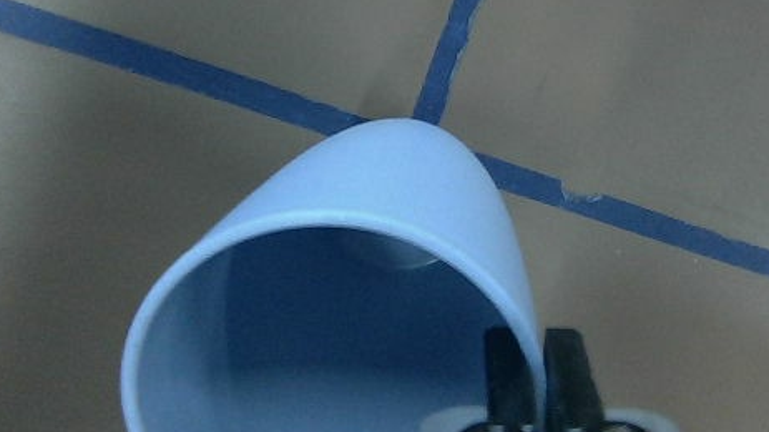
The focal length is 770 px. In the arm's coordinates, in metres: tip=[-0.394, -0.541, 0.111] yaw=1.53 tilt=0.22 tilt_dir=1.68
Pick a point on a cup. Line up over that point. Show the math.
Cup: at (328, 314)
Going straight down, the gripper lands at: (463, 278)
Gap right in the picture ≈ -0.040 m
Gap up in the picture ≈ -0.003 m
Picture right, in the arm's axes = (cos(yaw), sin(yaw)) = (cos(1.53), sin(1.53)) = (0.041, 0.999)
Picture up, in the arm's axes = (-sin(yaw), cos(yaw)) = (-0.999, 0.041)
Move = gap right × picture right + gap up × picture up = -0.040 × (0.041, 0.999) + (-0.003) × (-0.999, 0.041) = (0.001, -0.040) m
Target = tip + move = (-0.394, -0.541) + (0.001, -0.040) = (-0.393, -0.581) m
Length of the move = √(0.001² + (-0.040)²) = 0.040 m
Lined up already (within 0.02 m)? 0.040 ≥ 0.02, so no
